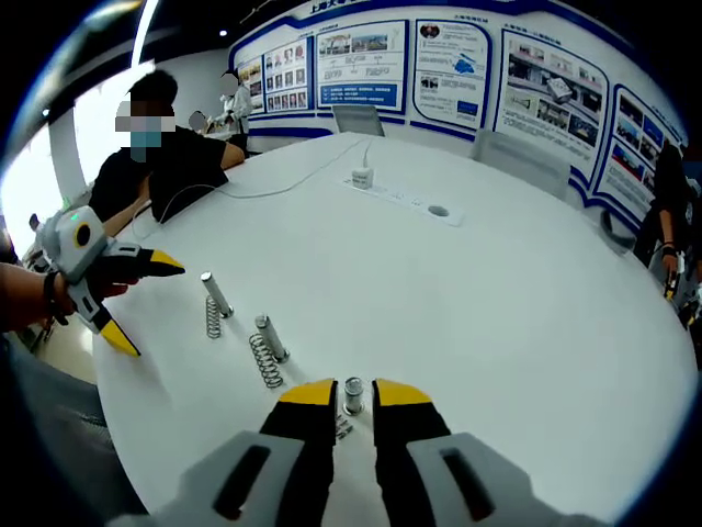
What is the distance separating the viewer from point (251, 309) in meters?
0.231

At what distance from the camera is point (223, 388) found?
0.163m

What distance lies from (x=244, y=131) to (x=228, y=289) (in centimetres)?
253.3

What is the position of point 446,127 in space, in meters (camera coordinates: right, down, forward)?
(0.795, -1.244, 1.627)

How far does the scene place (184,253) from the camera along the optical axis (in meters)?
0.304

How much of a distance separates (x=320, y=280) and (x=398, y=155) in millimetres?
607

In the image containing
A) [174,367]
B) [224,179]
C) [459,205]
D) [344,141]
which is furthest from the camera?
[344,141]

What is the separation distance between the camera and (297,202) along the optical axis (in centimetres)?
41.2

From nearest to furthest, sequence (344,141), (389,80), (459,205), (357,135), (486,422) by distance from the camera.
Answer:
1. (486,422)
2. (459,205)
3. (344,141)
4. (357,135)
5. (389,80)

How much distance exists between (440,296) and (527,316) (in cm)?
12.0

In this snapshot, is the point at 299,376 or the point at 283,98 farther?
the point at 283,98

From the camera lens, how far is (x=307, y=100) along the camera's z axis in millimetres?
2282

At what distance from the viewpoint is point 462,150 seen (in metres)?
1.677

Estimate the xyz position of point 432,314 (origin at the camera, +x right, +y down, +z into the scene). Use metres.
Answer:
(0.081, 0.046, 0.231)

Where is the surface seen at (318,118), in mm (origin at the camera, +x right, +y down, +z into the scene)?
(-452, -1867, 2367)

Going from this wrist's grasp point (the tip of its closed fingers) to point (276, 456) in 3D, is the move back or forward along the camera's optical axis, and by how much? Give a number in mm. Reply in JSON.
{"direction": "back", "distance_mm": 76}

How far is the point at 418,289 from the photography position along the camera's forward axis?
257mm

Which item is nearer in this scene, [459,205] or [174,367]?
[174,367]

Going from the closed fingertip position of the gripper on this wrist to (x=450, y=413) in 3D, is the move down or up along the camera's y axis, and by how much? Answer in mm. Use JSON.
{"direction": "down", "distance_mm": 56}

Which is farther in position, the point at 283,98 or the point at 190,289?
the point at 283,98

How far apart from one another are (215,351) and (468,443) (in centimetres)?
22.5

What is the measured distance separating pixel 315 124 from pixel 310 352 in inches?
118.05

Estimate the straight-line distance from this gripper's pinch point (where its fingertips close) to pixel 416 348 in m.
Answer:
0.093

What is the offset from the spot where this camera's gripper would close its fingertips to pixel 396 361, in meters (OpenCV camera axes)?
(0.032, 0.019, 0.067)

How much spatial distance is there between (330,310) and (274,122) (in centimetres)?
363.6

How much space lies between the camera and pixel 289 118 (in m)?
2.625

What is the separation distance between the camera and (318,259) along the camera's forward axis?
293 millimetres
